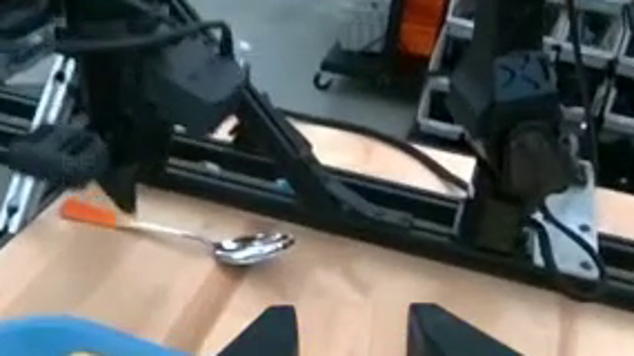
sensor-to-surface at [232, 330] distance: 0.497 m
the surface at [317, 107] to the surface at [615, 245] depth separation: 2.022 m
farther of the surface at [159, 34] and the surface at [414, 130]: The surface at [414, 130]
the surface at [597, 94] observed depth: 2.103 m
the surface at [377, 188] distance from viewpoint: 0.638 m
